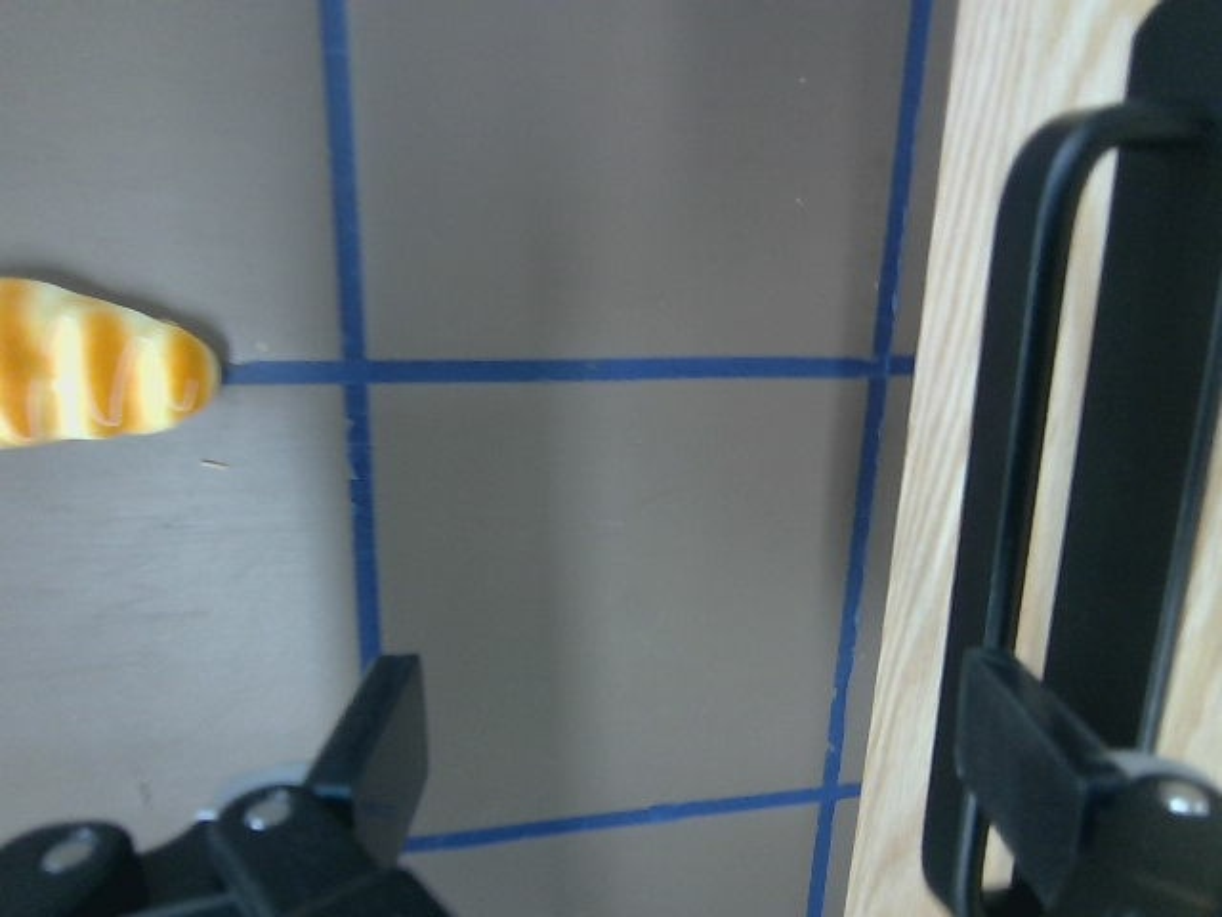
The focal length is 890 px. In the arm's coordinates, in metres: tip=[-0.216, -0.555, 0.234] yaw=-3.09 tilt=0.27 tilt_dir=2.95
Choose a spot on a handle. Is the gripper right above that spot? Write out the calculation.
Handle: pixel (1007, 440)
Where the gripper would land: (520, 401)
Gap right in the picture ≈ 0.059 m
Gap up in the picture ≈ 0.039 m (as if seen from straight overhead; perspective puts the point's pixel below the landing spot)
Picture right, in the arm's axes = (cos(yaw), sin(yaw)) = (cos(-3.09), sin(-3.09)) = (-0.999, -0.052)
Picture up, in the arm's axes = (-sin(yaw), cos(yaw)) = (0.052, -0.999)
Move = gap right * picture right + gap up * picture up = 0.059 * (-0.999, -0.052) + 0.039 * (0.052, -0.999) = (-0.057, -0.042) m
New position = tip + move = (-0.216, -0.555) + (-0.057, -0.042) = (-0.273, -0.597) m
Distance to move = sqrt((-0.057)^2 + (-0.042)^2) = 0.071 m
Lined up (within 0.02 m)? 0.071 >= 0.02, so no
